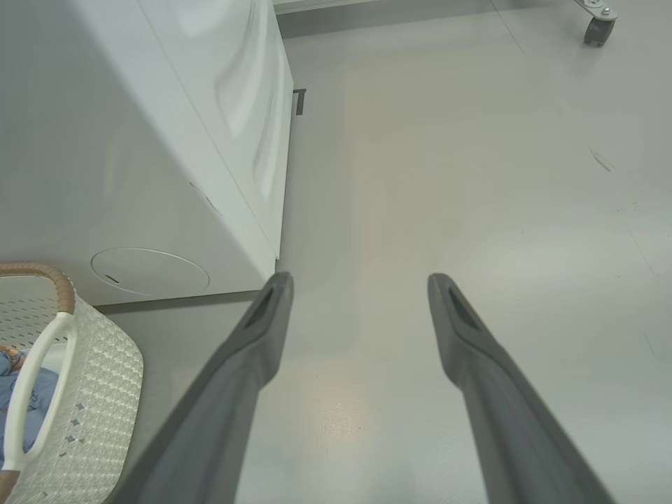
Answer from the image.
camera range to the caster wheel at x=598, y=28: 55.4 centimeters
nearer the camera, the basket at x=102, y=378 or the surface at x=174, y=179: the surface at x=174, y=179
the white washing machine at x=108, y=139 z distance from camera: 19.8 centimeters
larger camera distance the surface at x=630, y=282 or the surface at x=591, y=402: the surface at x=630, y=282
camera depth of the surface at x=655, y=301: 32.6 centimeters
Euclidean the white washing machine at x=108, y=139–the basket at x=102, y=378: 20.7 centimeters
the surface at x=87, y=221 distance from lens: 25.7 centimeters
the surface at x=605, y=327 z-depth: 32.1 centimeters
